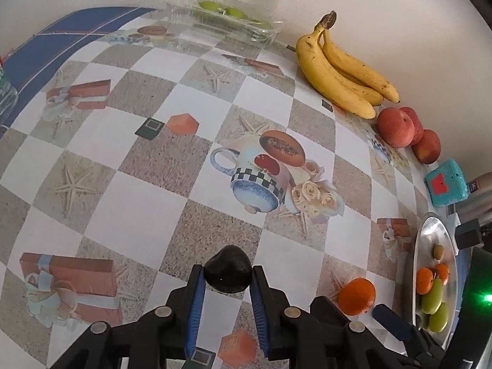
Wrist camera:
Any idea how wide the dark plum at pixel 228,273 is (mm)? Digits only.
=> 26
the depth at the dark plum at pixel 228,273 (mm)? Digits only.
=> 107
